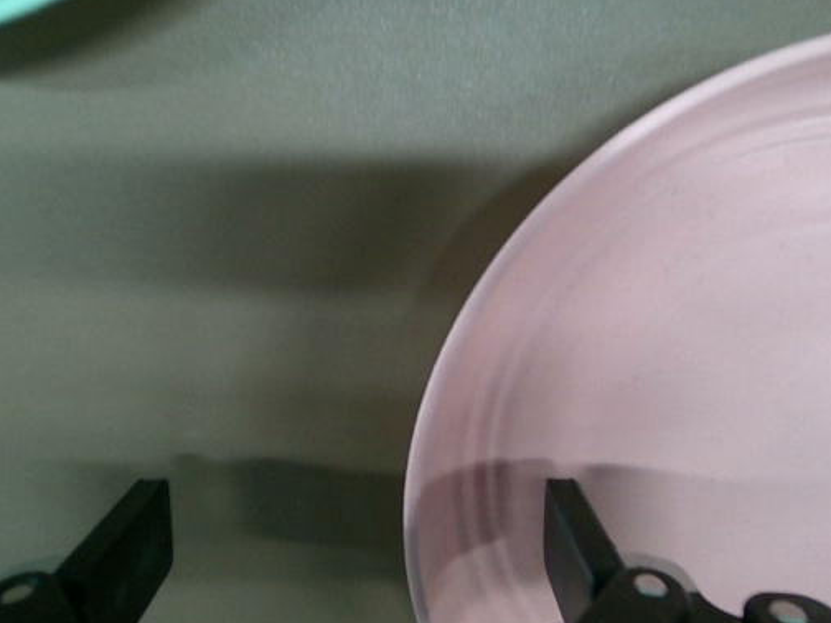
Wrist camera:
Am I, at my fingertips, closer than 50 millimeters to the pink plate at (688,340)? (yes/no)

no

